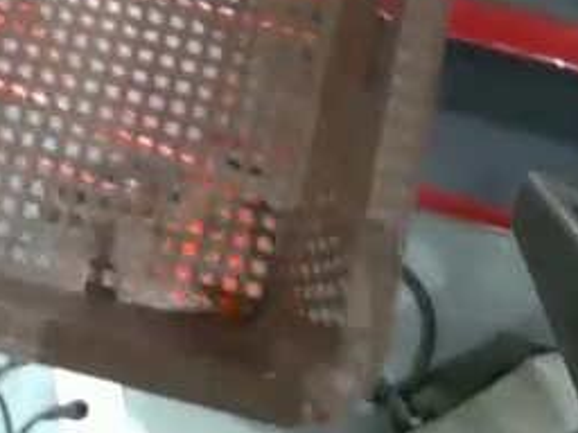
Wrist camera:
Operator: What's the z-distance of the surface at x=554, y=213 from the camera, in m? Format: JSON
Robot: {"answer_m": 0.121}
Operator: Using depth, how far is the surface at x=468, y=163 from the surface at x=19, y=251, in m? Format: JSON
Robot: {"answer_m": 0.902}
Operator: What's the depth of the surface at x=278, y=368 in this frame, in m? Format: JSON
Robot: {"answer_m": 0.282}
